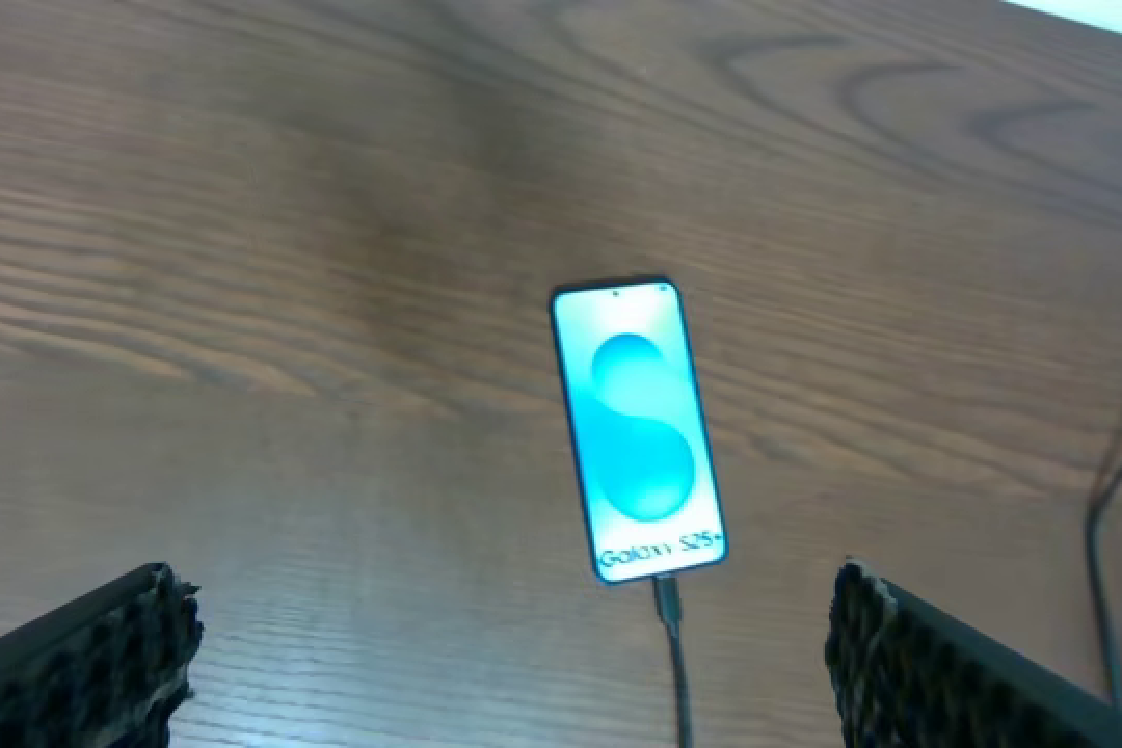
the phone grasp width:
73 mm
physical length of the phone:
158 mm
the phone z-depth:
371 mm
